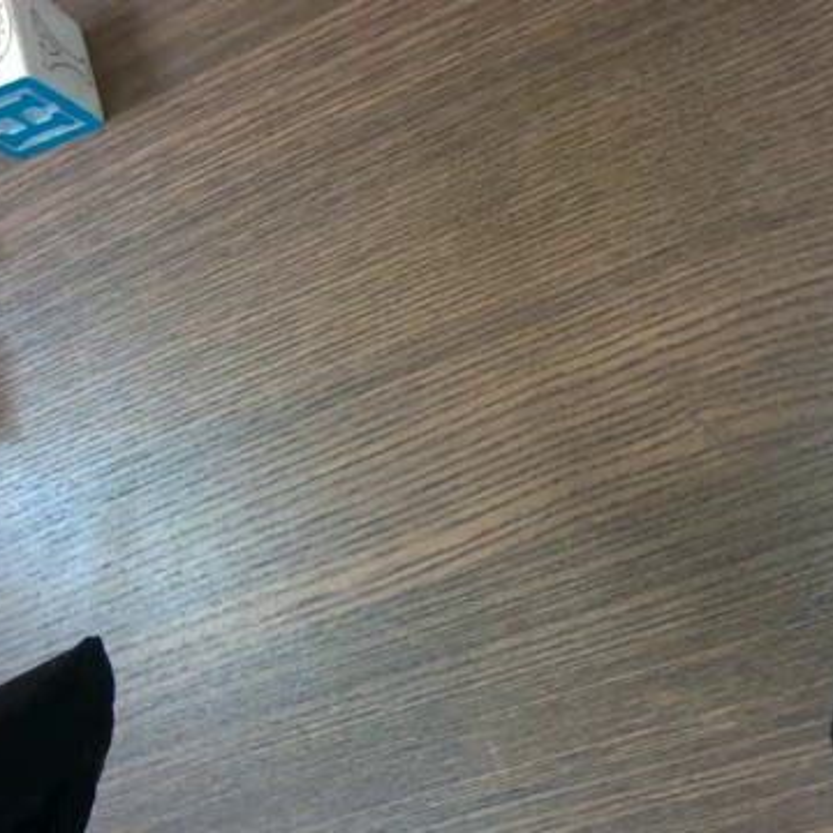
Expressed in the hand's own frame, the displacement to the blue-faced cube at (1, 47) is 11.8 cm to the left, 7.7 cm up and 13.3 cm forward.
